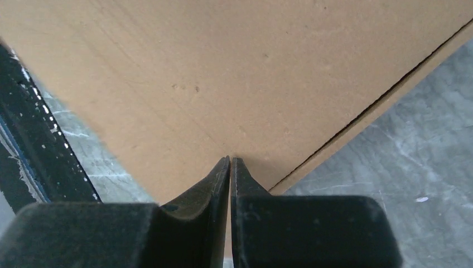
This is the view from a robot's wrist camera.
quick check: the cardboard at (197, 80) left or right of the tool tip left
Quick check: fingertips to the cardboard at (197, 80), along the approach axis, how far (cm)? ~3.6 centimeters
